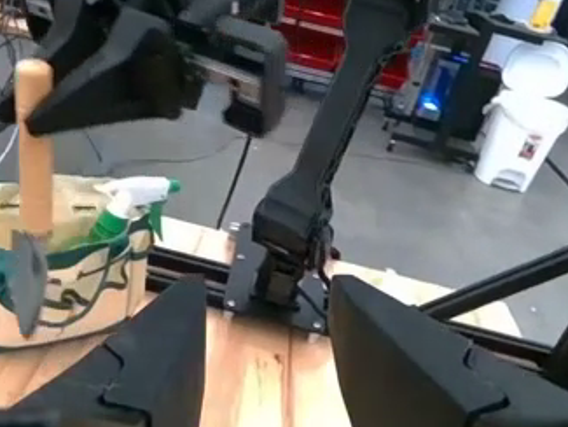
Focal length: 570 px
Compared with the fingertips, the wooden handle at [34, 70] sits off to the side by 0.096 meters left.
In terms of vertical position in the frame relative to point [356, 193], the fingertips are further down.
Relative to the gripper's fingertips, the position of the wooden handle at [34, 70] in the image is higher.
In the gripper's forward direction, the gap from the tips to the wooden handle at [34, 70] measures 0.168 meters.
